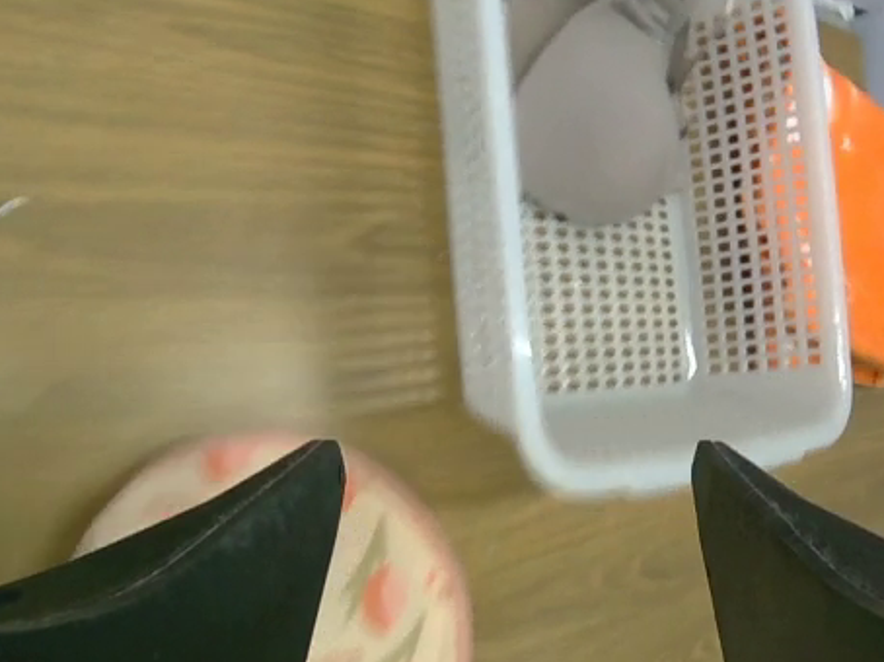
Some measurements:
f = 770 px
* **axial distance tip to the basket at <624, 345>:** 10.0 in
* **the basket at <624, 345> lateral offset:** right 2.2 in
